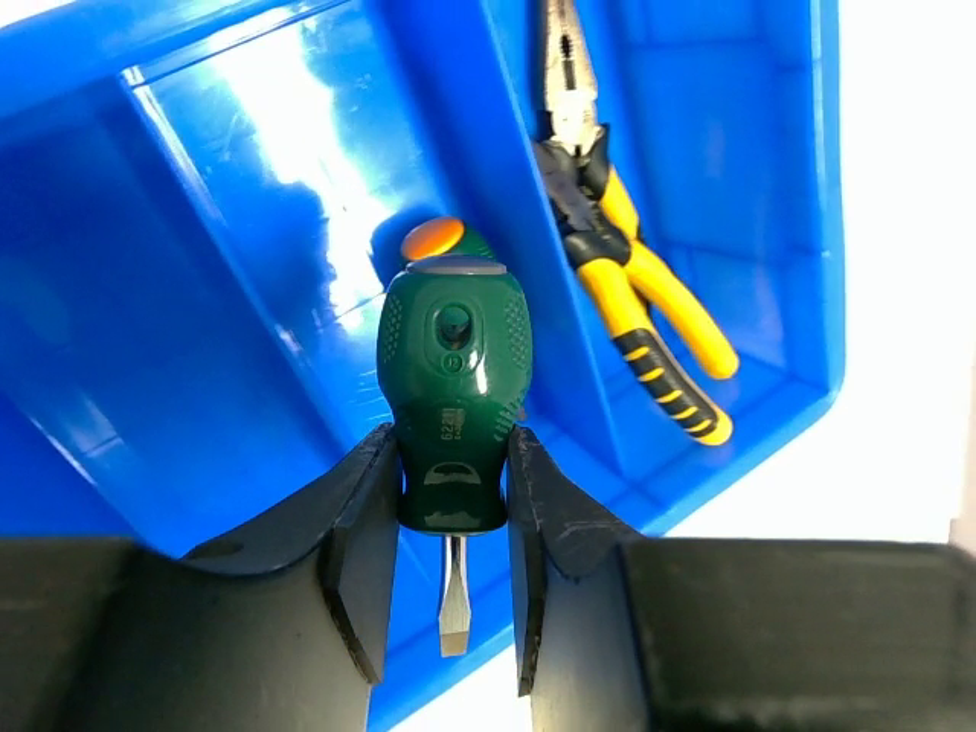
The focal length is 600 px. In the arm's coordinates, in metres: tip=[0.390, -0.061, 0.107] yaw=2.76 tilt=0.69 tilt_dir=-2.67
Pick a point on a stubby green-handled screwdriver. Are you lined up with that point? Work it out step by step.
Stubby green-handled screwdriver: at (453, 382)
Where the gripper would land if lowered vertically: (351, 340)
Error right in the picture ≈ -0.010 m, after correcting for the viewing angle (in raw pixels, the point is right of the landing spot)
Error up in the picture ≈ 0.024 m, after correcting for the viewing angle (in raw pixels, the point is below the landing spot)
Picture right, in the arm's axes = (cos(yaw), sin(yaw)) = (cos(2.76), sin(2.76)) = (-0.928, 0.372)
Picture up, in the arm's axes = (-sin(yaw), cos(yaw)) = (-0.372, -0.928)
Move = error right * picture right + error up * picture up = -0.010 * (-0.928, 0.372) + 0.024 * (-0.372, -0.928) = (0.000, -0.026) m
Goal = tip + move = (0.390, -0.061) + (0.000, -0.026) = (0.390, -0.087) m
Length of the move = sqrt(0.000^2 + (-0.026)^2) = 0.026 m
Lined up (within 0.02 m)? 0.026 >= 0.02, so no
